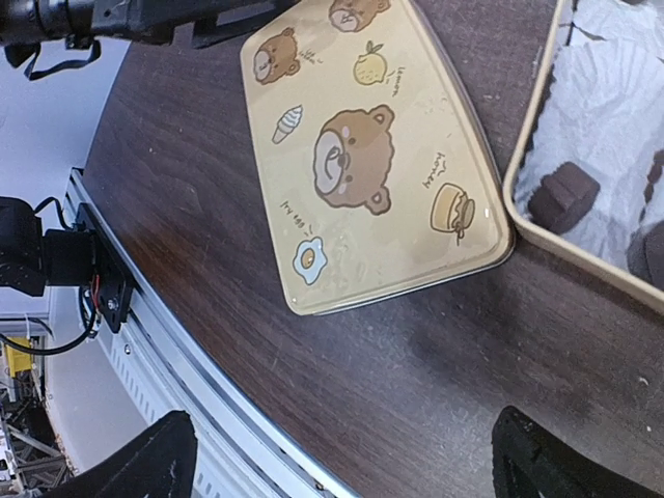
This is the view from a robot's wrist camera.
Would it be wrong to say the chocolate near (563, 199) is in the right half of the picture? no
If you ran a tape measure from the lens to each object, which of the chocolate near (563, 199) or the lid near (377, 168) would give the larger reading? the lid
To move the chocolate near (563, 199) farther from the frame's centre, would a right or left pan of the camera help? left
